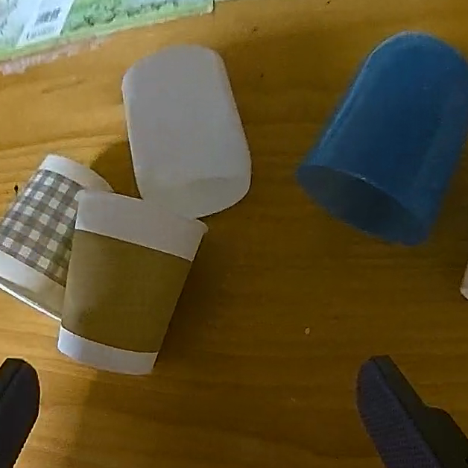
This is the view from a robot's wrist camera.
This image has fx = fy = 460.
(1) Is the kraft-sleeved cup at (x=132, y=247) thinner than 12 centimetres in width?
(A) Yes
(B) No
Solution: A
(2) Which way, up or down in the image, would the frosted white cup at (x=190, y=153) have to slide to end up at the kraft-sleeved cup at (x=132, y=247)?
(A) up
(B) down
Solution: B
(3) From what you can see, is the frosted white cup at (x=190, y=153) narrow enough to fit between fingers opened to 14 centimetres?
(A) Yes
(B) No
Solution: A
(4) Pick right or left: which way should the kraft-sleeved cup at (x=132, y=247) move to be centred horizontally in this photo?
(A) right
(B) left
Solution: A
